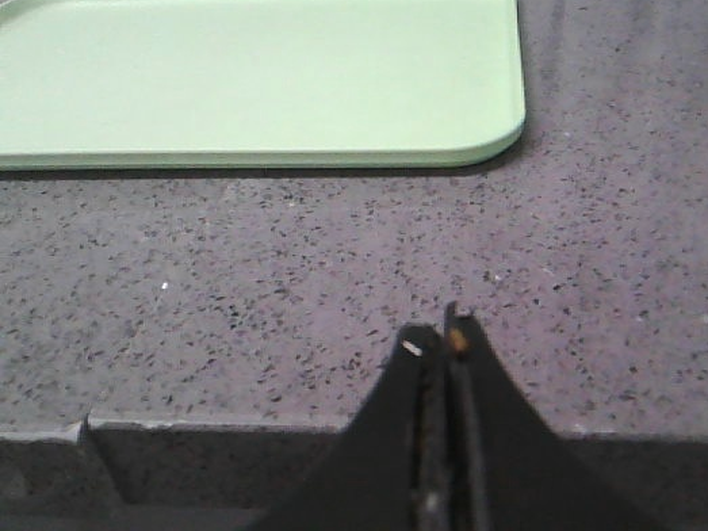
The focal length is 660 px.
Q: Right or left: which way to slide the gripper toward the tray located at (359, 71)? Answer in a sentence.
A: Compared with the jaws, the tray is off to the left.
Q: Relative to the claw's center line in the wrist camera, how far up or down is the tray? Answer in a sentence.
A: The up/down offset of the tray from the tool axis, in the gripper's frame, is 0.2 centimetres up.
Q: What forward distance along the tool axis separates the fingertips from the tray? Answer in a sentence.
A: Ignoring sideways offset, the tray is ahead of the fingertips along the gripper's pointing direction by 28.2 centimetres.
